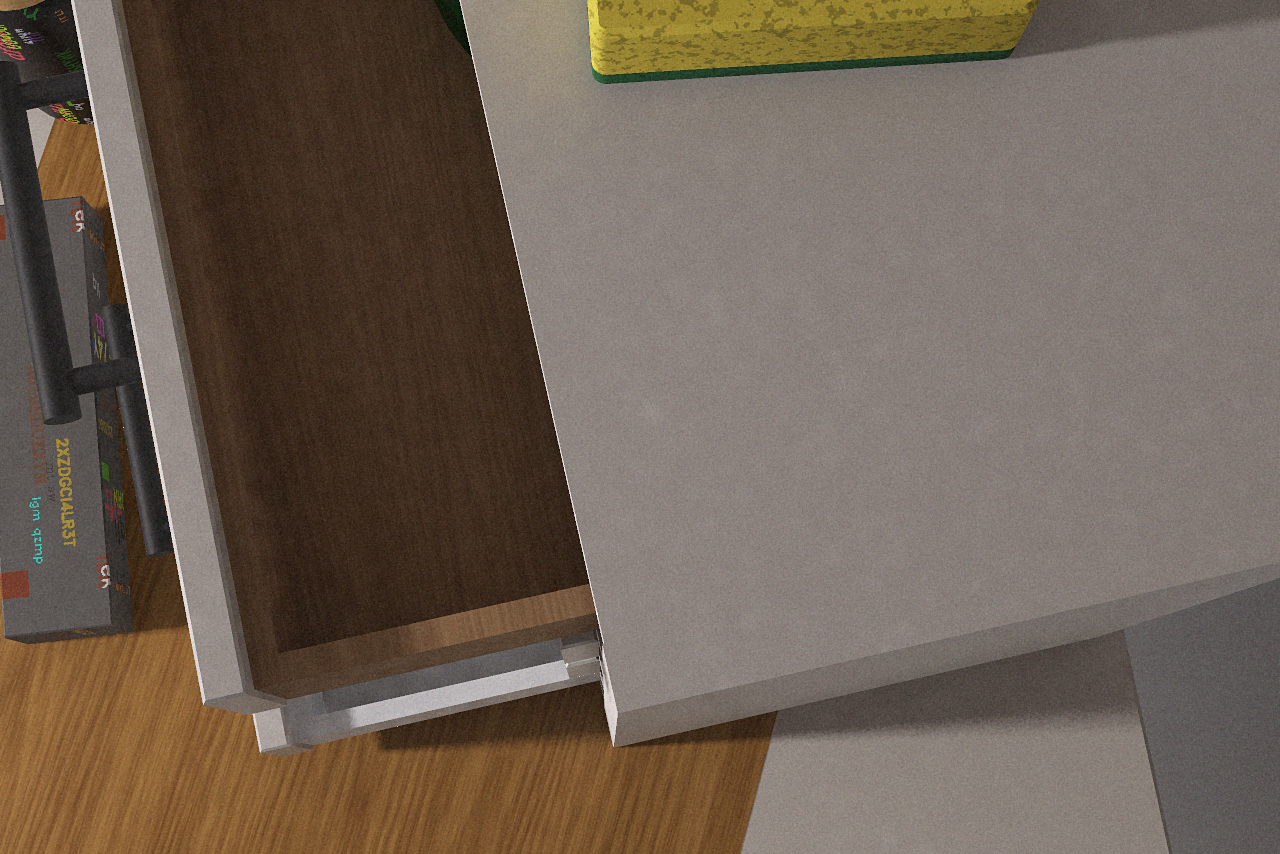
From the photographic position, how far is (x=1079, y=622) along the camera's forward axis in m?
0.63

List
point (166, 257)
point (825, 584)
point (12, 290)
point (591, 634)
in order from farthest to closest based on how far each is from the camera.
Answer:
1. point (12, 290)
2. point (591, 634)
3. point (166, 257)
4. point (825, 584)

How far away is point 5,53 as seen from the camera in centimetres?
83.8

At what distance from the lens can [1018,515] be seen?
20.50 inches

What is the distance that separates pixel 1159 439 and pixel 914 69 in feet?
0.39

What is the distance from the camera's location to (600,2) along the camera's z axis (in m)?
0.51

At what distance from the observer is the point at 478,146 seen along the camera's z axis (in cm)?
62.6

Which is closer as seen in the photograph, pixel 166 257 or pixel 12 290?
pixel 166 257

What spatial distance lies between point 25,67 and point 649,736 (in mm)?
382

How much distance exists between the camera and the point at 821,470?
52.2 cm

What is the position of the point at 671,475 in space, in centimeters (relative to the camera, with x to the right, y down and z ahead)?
(0.8, 1.2, 52.1)

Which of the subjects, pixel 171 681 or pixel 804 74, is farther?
pixel 171 681

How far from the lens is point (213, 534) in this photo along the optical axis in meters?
0.54

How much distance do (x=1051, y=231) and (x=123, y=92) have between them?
25.5 cm

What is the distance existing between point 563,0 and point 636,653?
0.18 metres

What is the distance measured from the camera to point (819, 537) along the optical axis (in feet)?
1.70

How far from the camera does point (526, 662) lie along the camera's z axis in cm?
86.4

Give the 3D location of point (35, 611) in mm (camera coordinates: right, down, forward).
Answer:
(-253, 77, 848)

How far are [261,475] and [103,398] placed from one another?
1.037 ft

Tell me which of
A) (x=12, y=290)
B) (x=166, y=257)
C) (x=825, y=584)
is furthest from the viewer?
(x=12, y=290)

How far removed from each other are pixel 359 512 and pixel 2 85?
162 mm

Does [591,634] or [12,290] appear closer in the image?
[591,634]

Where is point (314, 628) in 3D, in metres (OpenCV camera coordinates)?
(-0.096, 0.060, 0.599)
